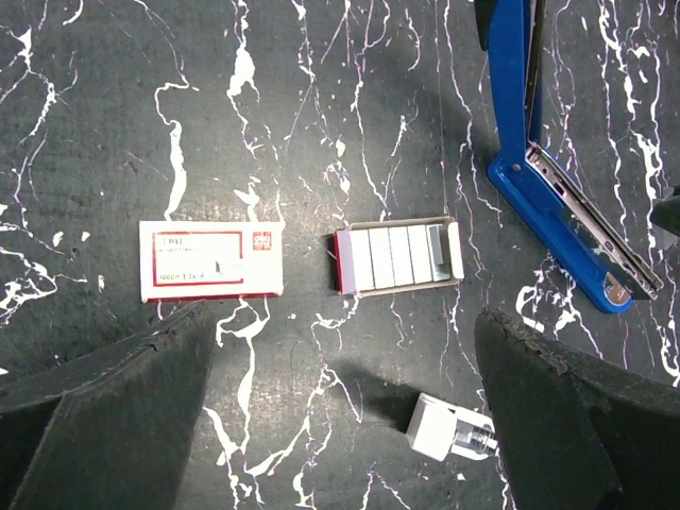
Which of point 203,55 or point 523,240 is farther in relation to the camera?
point 523,240

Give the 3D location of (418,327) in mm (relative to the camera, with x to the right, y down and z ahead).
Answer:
(48, 45, 283)

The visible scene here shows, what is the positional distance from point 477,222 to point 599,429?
9.40 inches

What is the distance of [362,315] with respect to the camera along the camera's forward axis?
0.271 meters

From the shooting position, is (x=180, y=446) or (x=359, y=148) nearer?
(x=180, y=446)

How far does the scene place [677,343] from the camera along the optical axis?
360mm

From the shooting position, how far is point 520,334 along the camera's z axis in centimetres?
11.0

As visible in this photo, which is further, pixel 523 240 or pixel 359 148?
pixel 523 240

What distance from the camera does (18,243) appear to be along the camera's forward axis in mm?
216

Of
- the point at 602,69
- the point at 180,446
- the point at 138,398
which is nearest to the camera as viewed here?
the point at 138,398

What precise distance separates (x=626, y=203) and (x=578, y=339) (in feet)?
0.376

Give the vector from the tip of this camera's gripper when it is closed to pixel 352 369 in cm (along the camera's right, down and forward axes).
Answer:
(0.6, 4.7, 11.8)

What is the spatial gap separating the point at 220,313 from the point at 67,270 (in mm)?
75

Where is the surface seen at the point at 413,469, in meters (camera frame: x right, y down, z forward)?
(0.045, 0.131, 0.277)

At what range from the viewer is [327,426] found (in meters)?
0.261

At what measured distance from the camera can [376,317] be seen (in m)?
0.274

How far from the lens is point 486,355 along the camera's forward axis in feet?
0.442

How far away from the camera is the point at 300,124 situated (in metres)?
0.264

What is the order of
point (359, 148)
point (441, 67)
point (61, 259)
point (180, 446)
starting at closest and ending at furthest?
1. point (180, 446)
2. point (61, 259)
3. point (359, 148)
4. point (441, 67)

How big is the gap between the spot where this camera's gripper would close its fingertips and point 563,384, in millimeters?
76

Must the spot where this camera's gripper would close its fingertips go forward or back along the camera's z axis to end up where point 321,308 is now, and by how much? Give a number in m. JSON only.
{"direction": "forward", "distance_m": 0.114}

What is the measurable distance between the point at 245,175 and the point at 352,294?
0.090m

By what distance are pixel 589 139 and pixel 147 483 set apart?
0.357 meters

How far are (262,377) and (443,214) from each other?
14.9 cm

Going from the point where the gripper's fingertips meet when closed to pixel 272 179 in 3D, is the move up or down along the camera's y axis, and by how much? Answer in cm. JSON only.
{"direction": "up", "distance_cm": 6.1}

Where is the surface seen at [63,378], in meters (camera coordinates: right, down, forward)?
(-0.052, 0.023, 0.086)

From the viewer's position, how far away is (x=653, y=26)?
1.209ft
